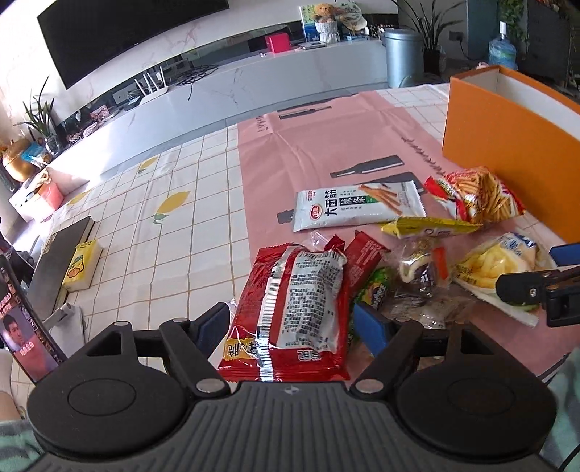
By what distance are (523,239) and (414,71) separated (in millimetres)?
1689

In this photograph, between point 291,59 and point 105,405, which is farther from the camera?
point 291,59

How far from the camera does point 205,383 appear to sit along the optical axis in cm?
6.0

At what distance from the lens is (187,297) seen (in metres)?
0.268

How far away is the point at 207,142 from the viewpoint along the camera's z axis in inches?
19.05

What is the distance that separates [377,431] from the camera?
1.73 inches

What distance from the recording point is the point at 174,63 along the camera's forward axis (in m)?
1.405

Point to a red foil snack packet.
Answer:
(290, 312)

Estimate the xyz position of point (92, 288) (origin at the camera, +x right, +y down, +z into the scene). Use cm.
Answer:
(-28.4, 6.5, 30.6)

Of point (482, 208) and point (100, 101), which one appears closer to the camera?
point (482, 208)

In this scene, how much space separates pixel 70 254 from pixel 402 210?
1.644 ft

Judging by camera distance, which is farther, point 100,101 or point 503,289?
point 100,101

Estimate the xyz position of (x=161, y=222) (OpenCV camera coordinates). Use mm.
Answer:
(-188, -30, 359)

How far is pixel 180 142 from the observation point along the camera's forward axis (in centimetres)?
150.7

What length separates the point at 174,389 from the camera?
55 mm

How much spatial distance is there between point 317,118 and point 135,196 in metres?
0.359

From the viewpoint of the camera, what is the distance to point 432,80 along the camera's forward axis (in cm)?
152.6

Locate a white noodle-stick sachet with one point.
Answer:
(356, 209)

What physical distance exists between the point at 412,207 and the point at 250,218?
0.617ft
